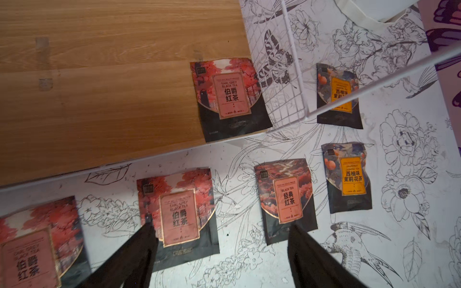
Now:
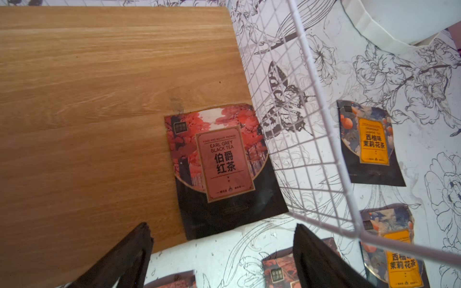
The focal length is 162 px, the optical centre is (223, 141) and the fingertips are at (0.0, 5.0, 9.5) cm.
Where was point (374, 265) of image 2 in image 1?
[332, 178]
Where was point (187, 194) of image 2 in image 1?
[206, 113]
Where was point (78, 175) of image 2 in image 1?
[136, 95]
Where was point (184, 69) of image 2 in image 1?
[203, 30]
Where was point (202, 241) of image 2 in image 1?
[214, 149]
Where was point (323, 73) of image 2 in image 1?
[307, 42]
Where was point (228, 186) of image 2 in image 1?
[233, 110]
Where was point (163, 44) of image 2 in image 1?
[188, 10]
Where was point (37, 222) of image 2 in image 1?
[114, 121]
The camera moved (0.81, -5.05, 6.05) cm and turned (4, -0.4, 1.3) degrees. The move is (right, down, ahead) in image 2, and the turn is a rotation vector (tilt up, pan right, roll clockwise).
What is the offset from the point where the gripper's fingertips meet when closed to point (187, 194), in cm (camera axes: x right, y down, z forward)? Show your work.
Same point in image 1: (206, 113)
Lens distortion: small, but non-square pixels can throw off triangulation
Estimated depth ~ 11.4 cm
Right of the camera ~ -2.5 cm
Down from the camera ~ 3.5 cm
From the fingertips = (right, down, depth) - fingertips = (-2.5, 3.5, 11.4) - (0.0, 5.0, 9.5) = (-2.5, -1.5, 1.9) cm
Between the fingers? no
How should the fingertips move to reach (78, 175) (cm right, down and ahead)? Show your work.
Same point in image 1: (136, 95)
Lens distortion: small, but non-square pixels can throw off triangulation
Estimated depth ~ 10.3 cm
Right of the camera = (x - centre x) * depth / focal length = (78 - 223) * 10.3 / 162 = -9.2 cm
Down from the camera = (y - centre y) * depth / focal length = (175 - 141) * 10.3 / 162 = 2.2 cm
From the fingertips = (right, down, depth) - fingertips = (-9.2, 2.2, 10.3) - (0.0, 5.0, 9.5) = (-9.2, -2.8, 0.8) cm
Between the fingers? no
